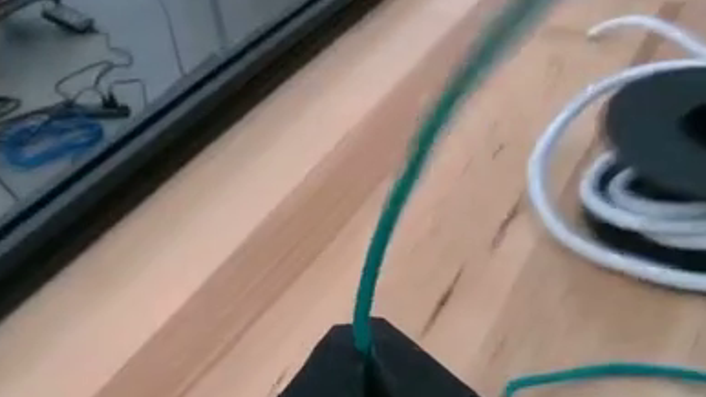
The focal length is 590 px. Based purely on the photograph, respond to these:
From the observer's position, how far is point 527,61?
27.9 cm

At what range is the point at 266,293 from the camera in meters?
0.183

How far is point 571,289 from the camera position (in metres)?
0.175

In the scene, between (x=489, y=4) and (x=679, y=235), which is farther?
(x=489, y=4)

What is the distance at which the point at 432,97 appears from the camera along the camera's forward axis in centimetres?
26.1

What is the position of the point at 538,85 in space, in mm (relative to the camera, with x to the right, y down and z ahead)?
(78, -47, 262)

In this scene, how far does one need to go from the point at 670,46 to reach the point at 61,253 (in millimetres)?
264

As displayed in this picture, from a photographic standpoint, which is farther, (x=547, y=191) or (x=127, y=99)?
(x=127, y=99)

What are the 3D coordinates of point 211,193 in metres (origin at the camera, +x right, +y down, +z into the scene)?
(-0.055, -0.002, 0.226)

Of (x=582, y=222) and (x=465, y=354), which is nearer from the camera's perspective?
(x=465, y=354)

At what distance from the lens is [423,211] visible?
8.15 inches

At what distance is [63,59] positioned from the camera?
2147 mm

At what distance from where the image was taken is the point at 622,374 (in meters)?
0.152

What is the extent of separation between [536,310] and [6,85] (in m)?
2.307

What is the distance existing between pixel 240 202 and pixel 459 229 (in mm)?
80

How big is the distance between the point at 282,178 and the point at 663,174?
12.7 centimetres

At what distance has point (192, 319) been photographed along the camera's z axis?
17.8cm
